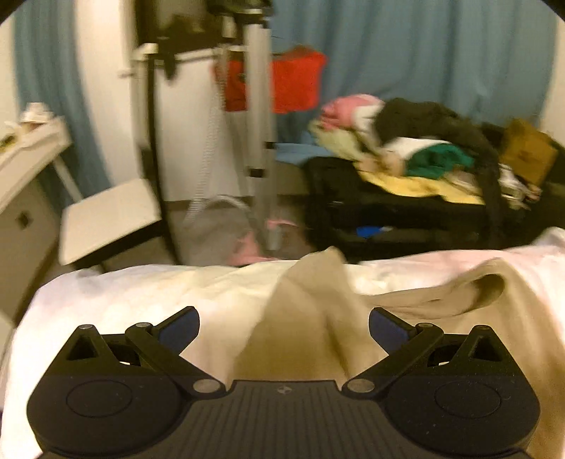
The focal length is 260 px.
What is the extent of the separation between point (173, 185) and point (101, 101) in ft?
2.26

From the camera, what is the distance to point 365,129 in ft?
2.58

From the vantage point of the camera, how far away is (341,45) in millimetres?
788

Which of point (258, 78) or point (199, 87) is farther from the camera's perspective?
point (199, 87)

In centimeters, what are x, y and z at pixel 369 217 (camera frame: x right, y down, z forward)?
(23.9, -8.2, 71.8)

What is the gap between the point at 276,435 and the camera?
1.73 inches

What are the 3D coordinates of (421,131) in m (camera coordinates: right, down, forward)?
(0.435, -0.366, 0.696)

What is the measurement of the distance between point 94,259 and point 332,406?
37.28 inches

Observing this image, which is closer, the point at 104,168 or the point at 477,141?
the point at 477,141

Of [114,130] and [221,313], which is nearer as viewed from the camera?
[221,313]

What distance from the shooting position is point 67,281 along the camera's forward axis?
0.28 metres

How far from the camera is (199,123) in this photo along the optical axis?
3.694ft

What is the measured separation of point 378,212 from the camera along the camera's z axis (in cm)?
70.7

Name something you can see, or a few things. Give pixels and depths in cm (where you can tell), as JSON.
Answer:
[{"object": "blue curtain", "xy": [424, 53], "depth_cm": 74.2}, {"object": "beige garment", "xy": [300, 339]}]

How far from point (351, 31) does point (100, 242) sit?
3.943 ft

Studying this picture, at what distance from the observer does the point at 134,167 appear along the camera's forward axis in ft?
4.21

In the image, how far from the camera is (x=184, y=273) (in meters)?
0.30
